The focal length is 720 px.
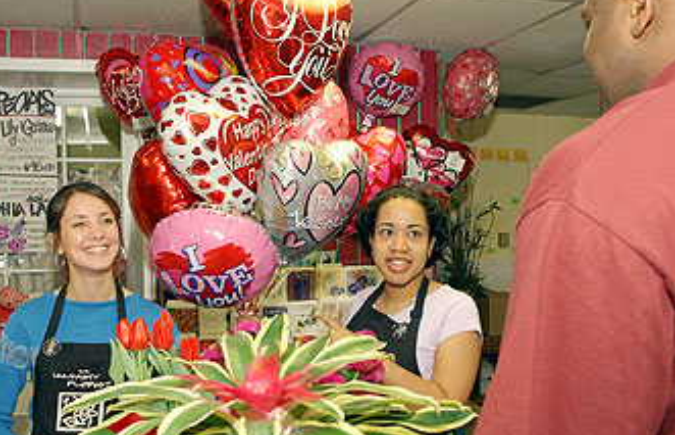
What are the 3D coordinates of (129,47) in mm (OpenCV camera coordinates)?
(-1167, -942, 4047)

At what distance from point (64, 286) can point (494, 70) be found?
3.01 m

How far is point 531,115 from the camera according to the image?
653cm

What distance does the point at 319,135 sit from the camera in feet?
9.74

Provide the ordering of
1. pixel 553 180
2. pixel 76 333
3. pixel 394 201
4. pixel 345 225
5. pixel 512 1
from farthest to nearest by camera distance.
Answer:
1. pixel 512 1
2. pixel 345 225
3. pixel 394 201
4. pixel 76 333
5. pixel 553 180

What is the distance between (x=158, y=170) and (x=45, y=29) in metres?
1.61

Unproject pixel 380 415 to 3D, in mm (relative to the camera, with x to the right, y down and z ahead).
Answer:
(54, 251, 905)

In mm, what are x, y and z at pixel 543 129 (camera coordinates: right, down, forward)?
(1796, -759, 6524)

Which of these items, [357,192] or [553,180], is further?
[357,192]

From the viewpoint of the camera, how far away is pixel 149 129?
3456mm

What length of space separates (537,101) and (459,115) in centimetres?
194

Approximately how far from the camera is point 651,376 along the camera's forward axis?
62cm

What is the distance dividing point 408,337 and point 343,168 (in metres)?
0.74

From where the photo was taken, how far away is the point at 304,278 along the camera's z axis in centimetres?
393

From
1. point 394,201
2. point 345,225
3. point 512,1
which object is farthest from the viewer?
point 512,1

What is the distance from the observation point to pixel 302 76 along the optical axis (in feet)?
9.13

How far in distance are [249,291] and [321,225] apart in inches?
14.1

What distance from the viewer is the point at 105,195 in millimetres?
2111

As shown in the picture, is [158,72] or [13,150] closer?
[158,72]

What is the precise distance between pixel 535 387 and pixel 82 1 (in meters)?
3.32

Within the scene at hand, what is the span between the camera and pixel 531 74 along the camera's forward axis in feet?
16.7

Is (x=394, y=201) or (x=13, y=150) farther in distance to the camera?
(x=13, y=150)

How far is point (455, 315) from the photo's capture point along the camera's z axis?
7.29ft
